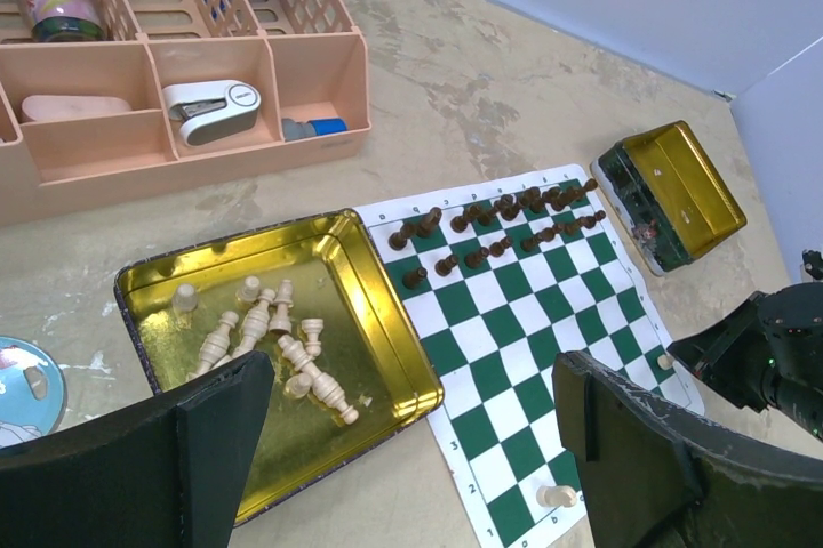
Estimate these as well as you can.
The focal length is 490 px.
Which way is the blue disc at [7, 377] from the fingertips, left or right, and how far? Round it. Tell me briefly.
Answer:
Probably 25 centimetres to the left.
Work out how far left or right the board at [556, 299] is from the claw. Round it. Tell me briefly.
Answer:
Best guess: 13 centimetres to the right.
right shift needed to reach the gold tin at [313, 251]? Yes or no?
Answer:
no
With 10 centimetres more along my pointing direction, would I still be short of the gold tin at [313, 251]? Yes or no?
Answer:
yes
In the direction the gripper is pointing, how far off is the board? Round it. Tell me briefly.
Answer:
Roughly 25 centimetres.
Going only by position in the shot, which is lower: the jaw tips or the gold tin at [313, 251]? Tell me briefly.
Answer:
The jaw tips are lower in the shot.
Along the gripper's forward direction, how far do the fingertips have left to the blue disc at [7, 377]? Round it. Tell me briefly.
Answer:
Around 7 centimetres to go.
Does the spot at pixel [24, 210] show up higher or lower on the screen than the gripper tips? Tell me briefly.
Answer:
In the picture, the spot at pixel [24, 210] appears higher than the gripper tips.
